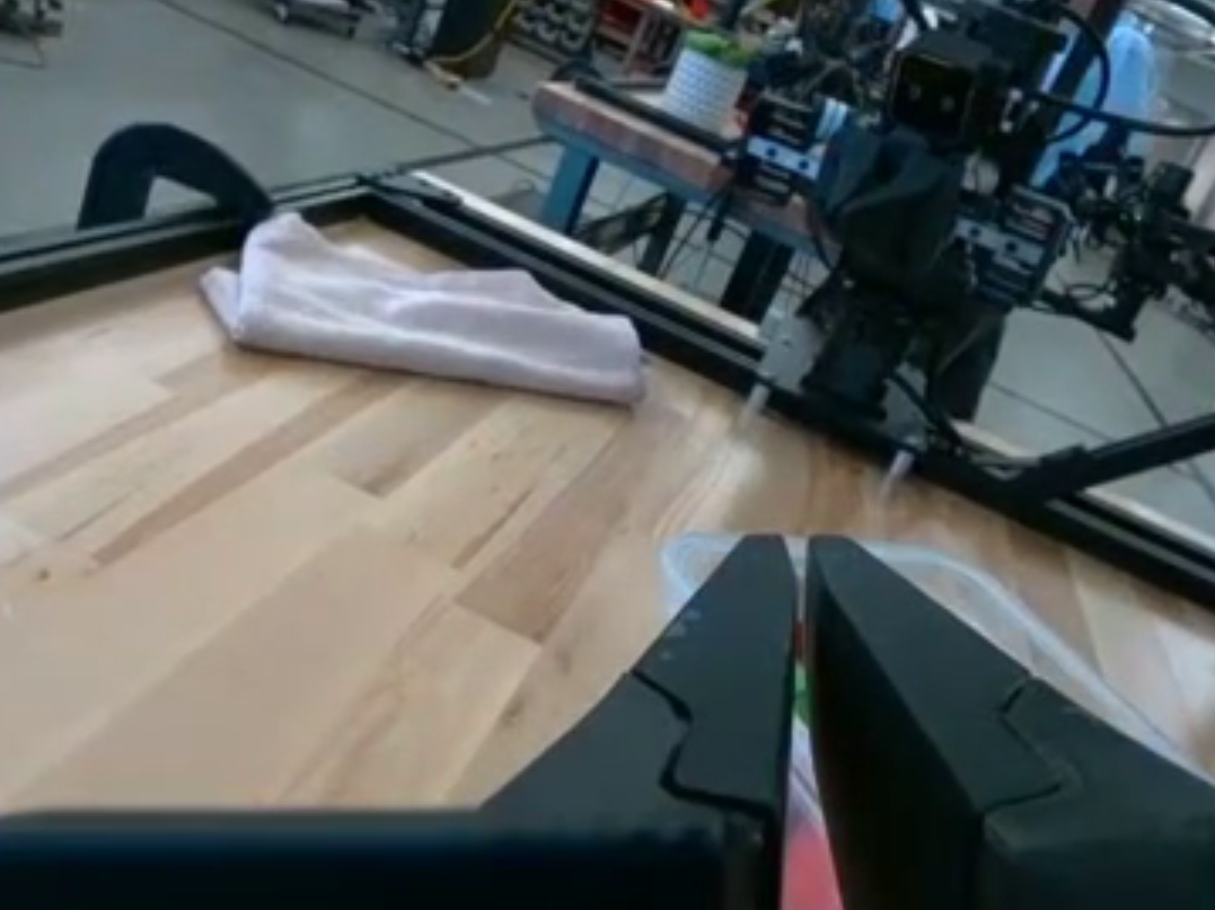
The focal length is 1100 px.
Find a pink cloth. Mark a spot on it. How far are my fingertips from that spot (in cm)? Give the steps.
Where the fingertips would meet: at (817, 594), depth: about 11.0 cm
Pink cloth: at (319, 302), depth: about 58.2 cm
Forward = object depth - fingertip depth = 58.2 - 11.0 = 47.2 cm
Right of the fingertips: about -22.1 cm
Down from the fingertips: about -7.2 cm
Total distance = sqrt(forward^2 + right^2 + down^2) = sqrt(47.2^2 + (-22.1)^2 + (-7.2)^2) = 52.6 cm
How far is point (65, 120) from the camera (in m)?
3.20
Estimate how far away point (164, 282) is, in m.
0.55
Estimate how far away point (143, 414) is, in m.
0.44
